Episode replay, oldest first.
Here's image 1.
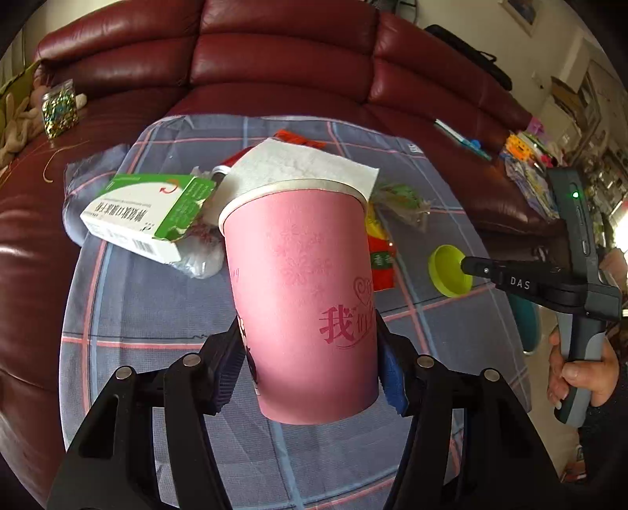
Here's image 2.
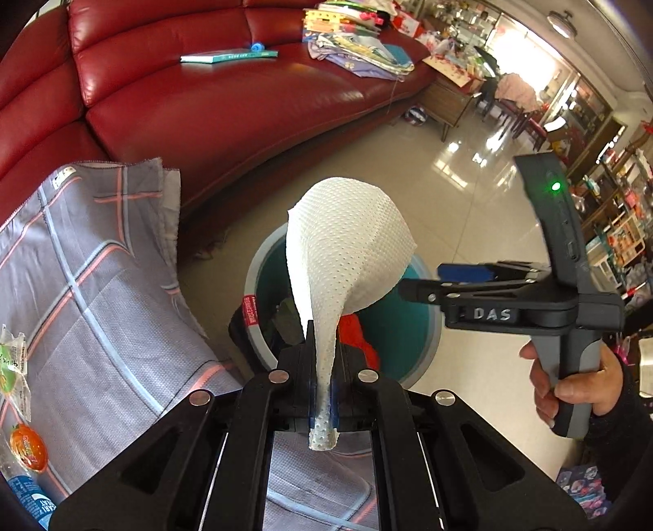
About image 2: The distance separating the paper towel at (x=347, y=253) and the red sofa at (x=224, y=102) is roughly 0.527 meters.
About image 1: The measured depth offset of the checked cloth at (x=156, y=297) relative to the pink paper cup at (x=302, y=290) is 0.114 meters.
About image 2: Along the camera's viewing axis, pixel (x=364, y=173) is 1.060 meters out.
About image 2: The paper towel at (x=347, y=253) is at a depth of 0.115 meters.
